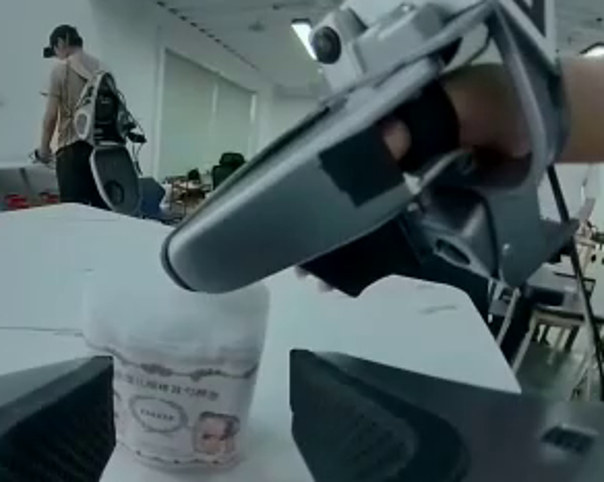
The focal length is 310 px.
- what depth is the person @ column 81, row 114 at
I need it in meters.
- 1.248 m
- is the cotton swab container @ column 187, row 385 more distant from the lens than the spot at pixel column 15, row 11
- No
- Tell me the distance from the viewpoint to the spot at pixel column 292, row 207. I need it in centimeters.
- 11.1 cm
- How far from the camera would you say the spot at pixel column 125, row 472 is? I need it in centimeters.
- 11.1 cm
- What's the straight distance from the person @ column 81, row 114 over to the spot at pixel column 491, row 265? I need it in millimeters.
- 1754 mm
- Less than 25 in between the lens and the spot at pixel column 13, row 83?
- No
